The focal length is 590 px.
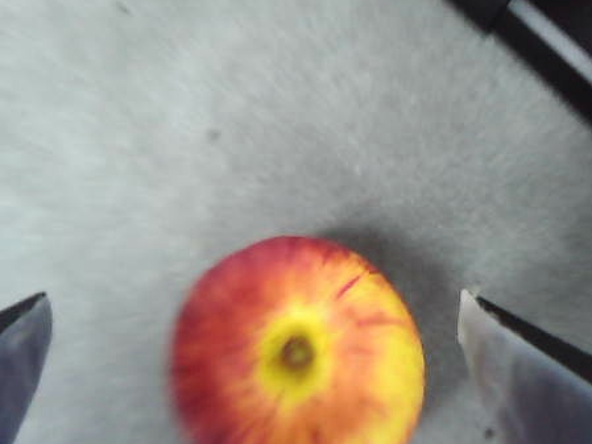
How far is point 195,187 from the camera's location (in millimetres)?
226

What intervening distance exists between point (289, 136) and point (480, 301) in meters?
0.113

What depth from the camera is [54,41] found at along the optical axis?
0.248 meters

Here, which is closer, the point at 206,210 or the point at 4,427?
the point at 4,427

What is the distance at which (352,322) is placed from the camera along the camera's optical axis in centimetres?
15.1

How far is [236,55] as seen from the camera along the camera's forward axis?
0.766 ft

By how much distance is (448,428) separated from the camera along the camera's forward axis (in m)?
0.204

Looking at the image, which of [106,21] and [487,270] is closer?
[487,270]

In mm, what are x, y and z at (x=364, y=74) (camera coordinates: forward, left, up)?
(227, -26, 57)

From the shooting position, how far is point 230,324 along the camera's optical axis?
0.155 metres

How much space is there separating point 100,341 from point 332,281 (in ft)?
0.365

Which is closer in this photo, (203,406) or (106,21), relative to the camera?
(203,406)

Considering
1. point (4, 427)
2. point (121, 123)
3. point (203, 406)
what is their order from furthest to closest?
point (121, 123) → point (203, 406) → point (4, 427)

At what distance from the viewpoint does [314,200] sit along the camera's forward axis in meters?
0.218

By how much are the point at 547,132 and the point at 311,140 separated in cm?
8.4

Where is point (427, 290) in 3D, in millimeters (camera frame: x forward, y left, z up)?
(211, -46, -24)

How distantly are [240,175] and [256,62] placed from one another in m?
0.047

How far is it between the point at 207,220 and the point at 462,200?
93 mm

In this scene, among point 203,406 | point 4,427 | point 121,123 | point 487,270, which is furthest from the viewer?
point 121,123

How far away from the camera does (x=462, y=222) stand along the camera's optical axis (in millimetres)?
214

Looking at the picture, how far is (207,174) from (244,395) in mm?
100

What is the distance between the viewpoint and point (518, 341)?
4.46 inches

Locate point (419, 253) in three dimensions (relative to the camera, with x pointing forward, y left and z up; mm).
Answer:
(213, -44, -11)
